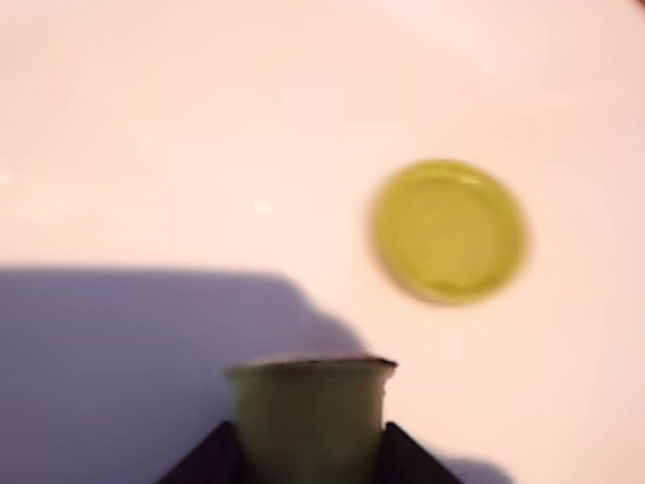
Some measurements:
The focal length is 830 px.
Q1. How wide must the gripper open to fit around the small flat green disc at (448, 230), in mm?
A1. 32 millimetres

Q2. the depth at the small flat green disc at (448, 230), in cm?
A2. 16.6 centimetres

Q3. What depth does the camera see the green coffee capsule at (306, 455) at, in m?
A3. 0.115 metres

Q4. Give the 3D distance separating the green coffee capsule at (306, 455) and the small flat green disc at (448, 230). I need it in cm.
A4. 6.7 centimetres

